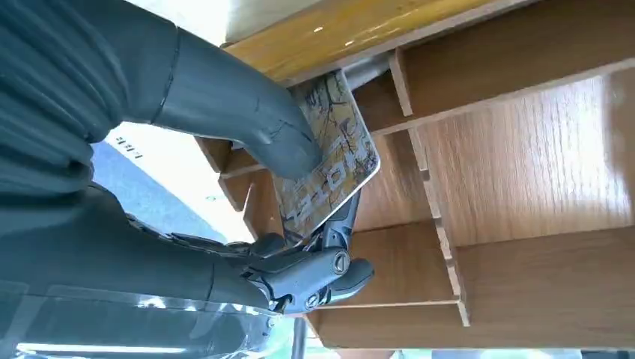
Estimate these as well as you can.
Prompt: What distance separates the surface at (160, 224) from the surface at (365, 237)? [centimetres]
Response: 213

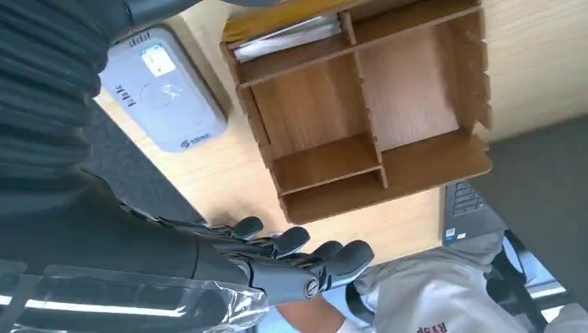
Prompt: What distance separates the surface at (553, 264) from the surface at (324, 50)? [centimetres]
Response: 28

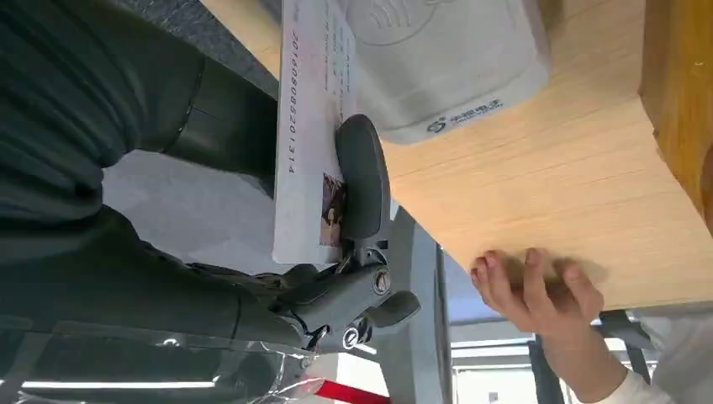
Prompt: What distance separates the white-grey card sensor at (446, 59) from the surface at (449, 226)? [centimetres]
Response: 19

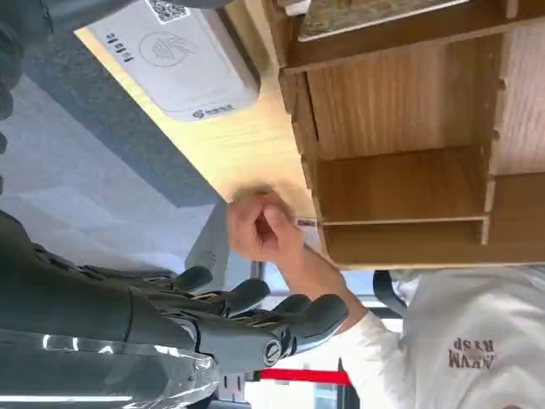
Prompt: What distance separates the surface at (289, 187) from the sensor at (174, 55)? [centimetres]
Response: 22

